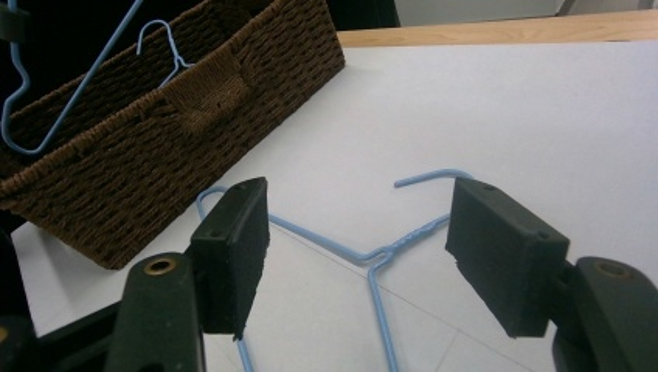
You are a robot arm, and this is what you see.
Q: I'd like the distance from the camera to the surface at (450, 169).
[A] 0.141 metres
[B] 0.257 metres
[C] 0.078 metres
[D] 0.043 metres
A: B
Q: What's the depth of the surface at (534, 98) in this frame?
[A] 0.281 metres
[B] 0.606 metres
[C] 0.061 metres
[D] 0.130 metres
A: A
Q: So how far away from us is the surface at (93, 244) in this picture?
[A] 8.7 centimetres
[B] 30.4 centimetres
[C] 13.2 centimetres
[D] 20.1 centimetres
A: B
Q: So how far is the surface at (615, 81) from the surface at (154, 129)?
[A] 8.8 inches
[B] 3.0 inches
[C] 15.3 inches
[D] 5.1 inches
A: C
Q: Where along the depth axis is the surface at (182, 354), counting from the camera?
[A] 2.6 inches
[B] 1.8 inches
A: B
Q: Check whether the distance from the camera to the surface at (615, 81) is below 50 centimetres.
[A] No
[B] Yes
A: B
